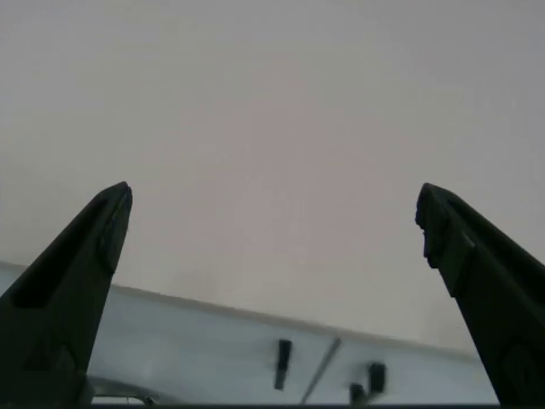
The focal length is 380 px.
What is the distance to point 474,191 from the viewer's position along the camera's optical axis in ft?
1.001

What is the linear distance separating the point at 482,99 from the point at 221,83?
0.820 feet

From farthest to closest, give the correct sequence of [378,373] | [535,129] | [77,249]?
[535,129], [378,373], [77,249]

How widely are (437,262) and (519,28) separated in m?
0.445

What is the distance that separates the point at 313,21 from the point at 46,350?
0.449 m

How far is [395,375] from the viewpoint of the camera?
0.844 feet

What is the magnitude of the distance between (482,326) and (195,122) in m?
0.293

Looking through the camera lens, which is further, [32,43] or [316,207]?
[32,43]

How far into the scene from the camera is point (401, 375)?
256mm

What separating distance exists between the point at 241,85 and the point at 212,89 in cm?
2.9

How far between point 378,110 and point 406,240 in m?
0.137

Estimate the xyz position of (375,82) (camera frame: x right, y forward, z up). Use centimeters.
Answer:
(10.1, 37.7, 12.1)

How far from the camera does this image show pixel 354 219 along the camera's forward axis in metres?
0.286

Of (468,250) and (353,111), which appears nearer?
(468,250)

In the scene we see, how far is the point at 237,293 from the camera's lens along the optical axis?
251 millimetres

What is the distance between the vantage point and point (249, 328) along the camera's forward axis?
24.7 cm

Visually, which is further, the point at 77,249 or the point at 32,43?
the point at 32,43

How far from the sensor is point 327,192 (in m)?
0.299

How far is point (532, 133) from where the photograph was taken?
0.343m

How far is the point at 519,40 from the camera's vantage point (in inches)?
16.51

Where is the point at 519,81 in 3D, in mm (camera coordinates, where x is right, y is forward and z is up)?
(242, 382, 122)

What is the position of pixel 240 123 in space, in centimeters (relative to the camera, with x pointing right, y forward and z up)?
(-3.0, 33.9, 7.3)

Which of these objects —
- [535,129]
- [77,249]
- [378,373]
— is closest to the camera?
[77,249]
